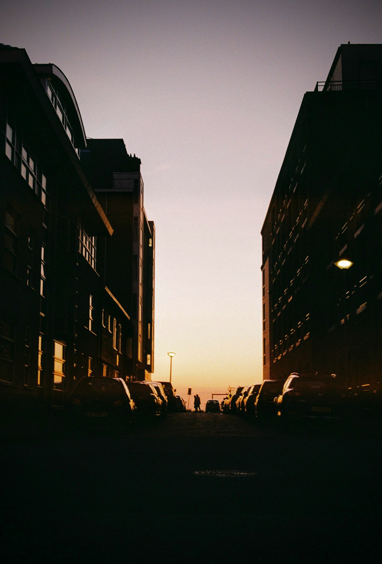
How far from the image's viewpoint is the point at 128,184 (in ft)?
232

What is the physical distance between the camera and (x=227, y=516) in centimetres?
586

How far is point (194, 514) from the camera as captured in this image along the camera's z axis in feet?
19.5

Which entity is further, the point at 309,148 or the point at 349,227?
the point at 309,148

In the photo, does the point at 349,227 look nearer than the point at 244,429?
No

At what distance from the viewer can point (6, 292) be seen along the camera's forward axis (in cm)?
2238

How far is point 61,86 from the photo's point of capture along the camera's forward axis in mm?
31438

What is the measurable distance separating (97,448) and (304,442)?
176 inches

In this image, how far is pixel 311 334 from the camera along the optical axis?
1826 inches

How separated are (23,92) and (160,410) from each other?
12489 mm

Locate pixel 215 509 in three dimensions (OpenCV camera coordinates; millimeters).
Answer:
(223, 2056, 6199)

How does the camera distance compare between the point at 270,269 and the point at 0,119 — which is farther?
the point at 270,269

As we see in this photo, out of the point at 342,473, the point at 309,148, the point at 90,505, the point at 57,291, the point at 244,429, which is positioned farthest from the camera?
the point at 309,148

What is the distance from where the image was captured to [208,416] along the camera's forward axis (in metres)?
32.9

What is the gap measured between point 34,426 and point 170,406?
20.5 metres

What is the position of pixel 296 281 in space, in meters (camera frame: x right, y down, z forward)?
(8.34, -0.05, 54.16)

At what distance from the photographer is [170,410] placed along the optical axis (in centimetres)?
4288

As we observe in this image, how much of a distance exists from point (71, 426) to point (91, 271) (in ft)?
66.6

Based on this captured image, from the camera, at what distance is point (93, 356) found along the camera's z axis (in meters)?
40.3

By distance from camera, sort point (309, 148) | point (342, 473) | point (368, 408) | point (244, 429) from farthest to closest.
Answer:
point (309, 148)
point (368, 408)
point (244, 429)
point (342, 473)

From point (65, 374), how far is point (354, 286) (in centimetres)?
1506

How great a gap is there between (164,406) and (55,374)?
5.08 meters

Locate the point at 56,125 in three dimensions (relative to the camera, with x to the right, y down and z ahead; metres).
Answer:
(-5.19, -6.03, 26.50)
